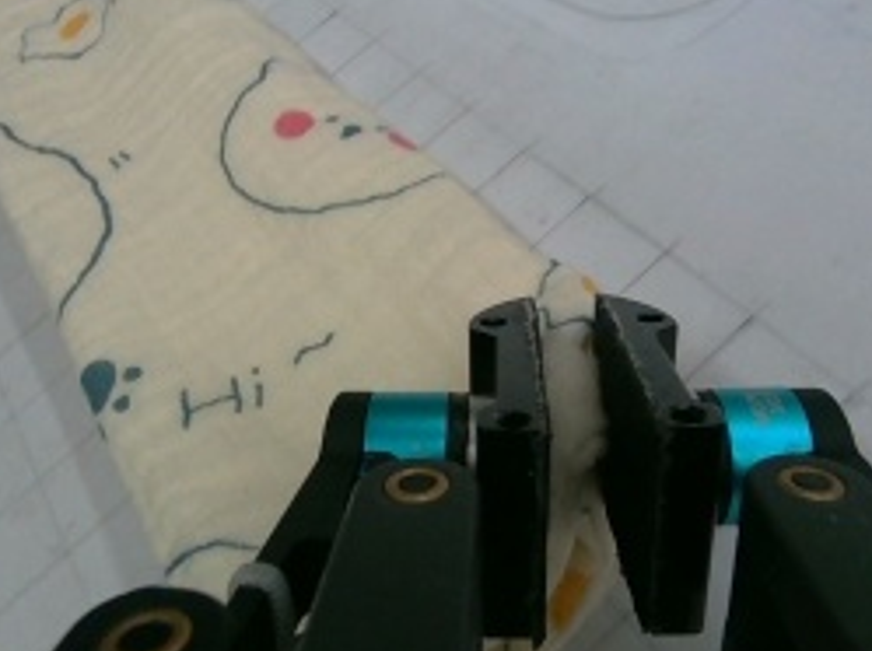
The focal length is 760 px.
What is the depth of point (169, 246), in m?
0.147
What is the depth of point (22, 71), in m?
0.195
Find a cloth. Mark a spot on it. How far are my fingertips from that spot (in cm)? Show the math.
Where the fingertips would meet: at (545, 379), depth ≈ 11.2 cm
Cloth: at (267, 257), depth ≈ 13.4 cm
Forward = object depth - fingertip depth = 13.4 - 11.2 = 2.2 cm
Right of the fingertips ≈ -4.7 cm
Down from the fingertips ≈ -2.0 cm
Distance = √(forward² + right² + down²) = √(2.2² + (-4.7)² + (-2.0)²) = 5.6 cm
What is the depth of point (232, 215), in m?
0.143
